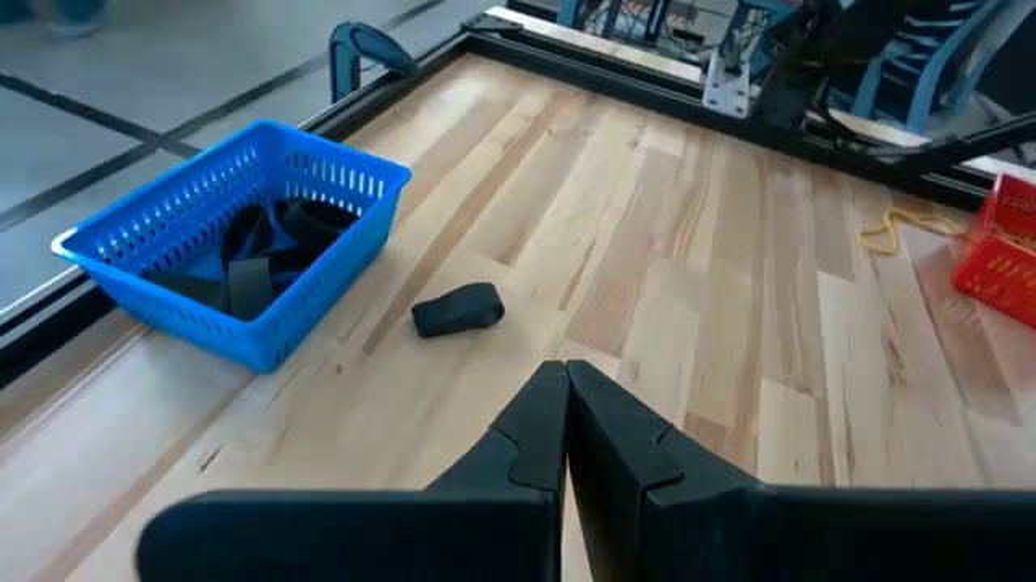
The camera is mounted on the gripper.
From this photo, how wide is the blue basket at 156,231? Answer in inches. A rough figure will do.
Around 6 inches across.

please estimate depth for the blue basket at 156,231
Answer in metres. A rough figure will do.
Depth: 0.29 metres.

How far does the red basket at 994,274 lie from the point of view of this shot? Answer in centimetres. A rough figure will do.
Roughly 41 centimetres.

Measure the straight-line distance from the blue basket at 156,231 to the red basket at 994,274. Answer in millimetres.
I get 592 millimetres.

